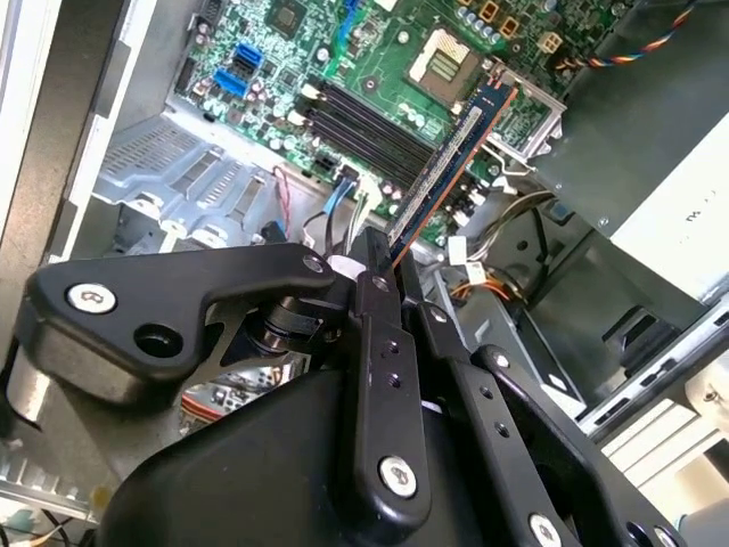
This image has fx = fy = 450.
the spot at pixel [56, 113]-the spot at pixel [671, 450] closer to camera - The spot at pixel [56, 113]
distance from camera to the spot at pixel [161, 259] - 8cm
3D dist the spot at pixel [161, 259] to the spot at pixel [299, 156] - 28cm
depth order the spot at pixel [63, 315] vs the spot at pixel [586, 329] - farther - The spot at pixel [586, 329]
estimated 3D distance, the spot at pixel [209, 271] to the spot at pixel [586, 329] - 33cm
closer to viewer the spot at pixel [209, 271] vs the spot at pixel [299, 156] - The spot at pixel [209, 271]
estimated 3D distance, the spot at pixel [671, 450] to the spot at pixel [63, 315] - 72cm
